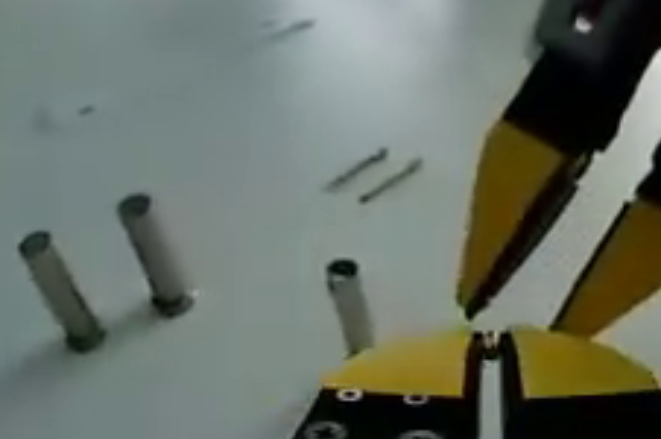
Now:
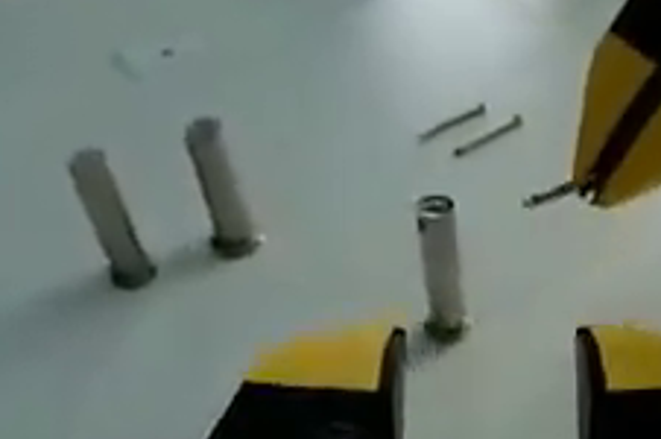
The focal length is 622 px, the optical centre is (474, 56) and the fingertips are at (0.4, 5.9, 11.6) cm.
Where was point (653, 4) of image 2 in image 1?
[554, 88]
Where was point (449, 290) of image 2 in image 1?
[362, 339]
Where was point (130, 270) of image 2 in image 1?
[82, 335]
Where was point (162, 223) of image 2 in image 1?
[107, 291]
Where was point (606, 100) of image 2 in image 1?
[504, 200]
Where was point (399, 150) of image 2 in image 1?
[309, 201]
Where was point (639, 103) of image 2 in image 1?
[541, 204]
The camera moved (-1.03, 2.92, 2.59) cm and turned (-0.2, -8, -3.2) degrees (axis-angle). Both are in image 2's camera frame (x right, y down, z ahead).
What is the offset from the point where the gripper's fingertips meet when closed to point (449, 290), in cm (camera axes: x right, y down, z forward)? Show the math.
Same point in image 1: (362, 339)
Lens distortion: too large to triangulate
Estimated depth ≈ 21.6 cm
Right of the camera ≈ -0.9 cm
Down from the camera ≈ 8.6 cm
Offset = (right, down, depth) - fingertips = (-0.9, 8.6, 21.6) - (0.4, 5.9, 11.6) = (-1.3, 2.7, 10.0) cm
Between the fingers? no
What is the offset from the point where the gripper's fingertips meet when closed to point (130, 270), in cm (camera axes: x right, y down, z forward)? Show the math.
Same point in image 1: (82, 335)
Lens distortion: too large to triangulate
Estimated depth ≈ 23.9 cm
Right of the camera ≈ -15.7 cm
Down from the camera ≈ 9.7 cm
Offset = (right, down, depth) - fingertips = (-15.7, 9.7, 23.9) - (0.4, 5.9, 11.6) = (-16.1, 3.8, 12.3) cm
Between the fingers? no
